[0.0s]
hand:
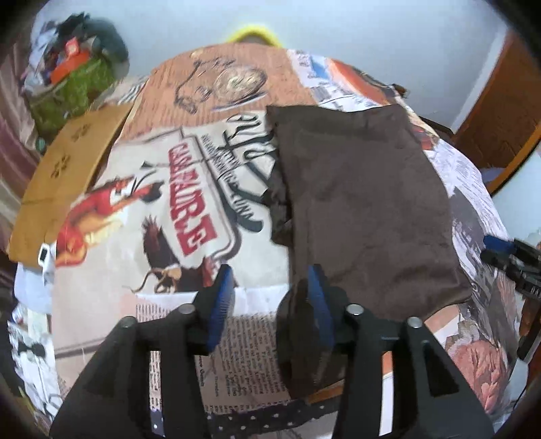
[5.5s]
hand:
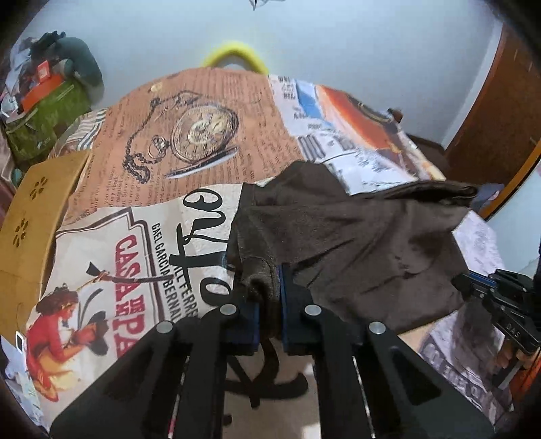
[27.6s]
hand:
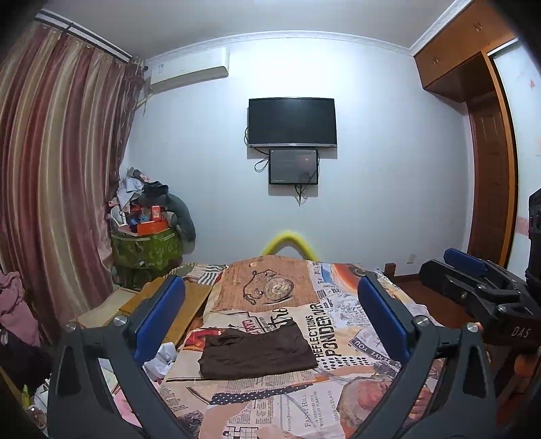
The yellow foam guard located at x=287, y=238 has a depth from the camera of 1762 mm.
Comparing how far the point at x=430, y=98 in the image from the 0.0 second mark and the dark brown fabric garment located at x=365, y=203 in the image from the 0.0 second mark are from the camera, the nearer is the dark brown fabric garment located at x=365, y=203 in the image from the 0.0 second mark.
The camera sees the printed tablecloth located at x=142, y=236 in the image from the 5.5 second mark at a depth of 236 mm.
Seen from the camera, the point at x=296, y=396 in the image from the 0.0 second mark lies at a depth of 105 mm.
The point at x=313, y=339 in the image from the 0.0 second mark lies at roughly 123 mm from the camera.
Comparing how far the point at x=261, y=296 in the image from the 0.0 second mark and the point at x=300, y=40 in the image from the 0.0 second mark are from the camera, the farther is the point at x=300, y=40 in the image from the 0.0 second mark.
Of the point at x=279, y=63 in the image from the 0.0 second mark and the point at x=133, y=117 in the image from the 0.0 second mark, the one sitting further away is the point at x=279, y=63 in the image from the 0.0 second mark.
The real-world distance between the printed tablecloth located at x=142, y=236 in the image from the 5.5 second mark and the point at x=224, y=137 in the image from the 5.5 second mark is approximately 200 mm.
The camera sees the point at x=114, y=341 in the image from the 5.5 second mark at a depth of 123 mm.
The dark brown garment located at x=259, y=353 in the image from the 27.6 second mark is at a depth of 416 mm.
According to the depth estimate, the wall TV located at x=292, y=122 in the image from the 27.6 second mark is 1557 mm from the camera.
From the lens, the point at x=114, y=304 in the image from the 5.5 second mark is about 162 mm away.
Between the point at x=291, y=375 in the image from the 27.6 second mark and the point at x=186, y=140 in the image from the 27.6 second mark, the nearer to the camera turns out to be the point at x=291, y=375 in the image from the 27.6 second mark.
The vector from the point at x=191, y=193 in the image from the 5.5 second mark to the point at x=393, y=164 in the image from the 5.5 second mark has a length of 295 mm.
